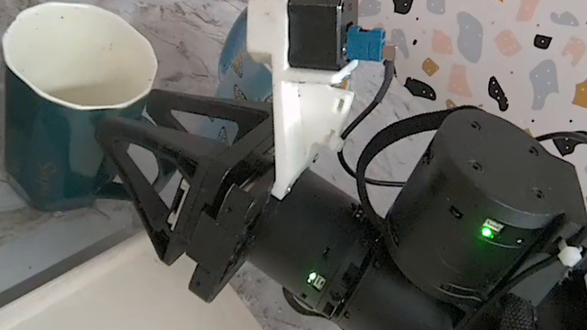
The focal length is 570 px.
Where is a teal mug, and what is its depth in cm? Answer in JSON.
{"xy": [78, 63], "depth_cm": 36.2}
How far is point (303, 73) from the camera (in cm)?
25.8
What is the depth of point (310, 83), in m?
0.260
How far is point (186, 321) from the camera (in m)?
0.379
